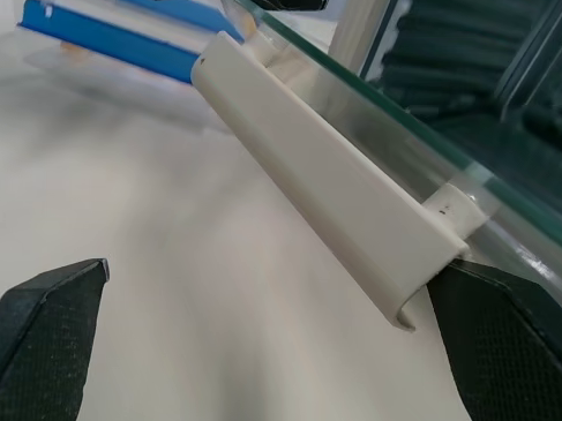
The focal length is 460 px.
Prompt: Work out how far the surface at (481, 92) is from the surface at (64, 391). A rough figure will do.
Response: Somewhere around 393 millimetres.

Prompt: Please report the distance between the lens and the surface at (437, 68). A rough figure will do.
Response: I'd estimate 339 millimetres.

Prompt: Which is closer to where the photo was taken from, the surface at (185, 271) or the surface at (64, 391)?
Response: Should be the surface at (64, 391).

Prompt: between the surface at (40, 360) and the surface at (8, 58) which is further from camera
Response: The surface at (8, 58) is the farther one.

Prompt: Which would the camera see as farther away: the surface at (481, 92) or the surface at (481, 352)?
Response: The surface at (481, 92) sits farther back.

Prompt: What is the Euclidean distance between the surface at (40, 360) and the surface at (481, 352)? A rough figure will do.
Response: Estimated: 72 millimetres.

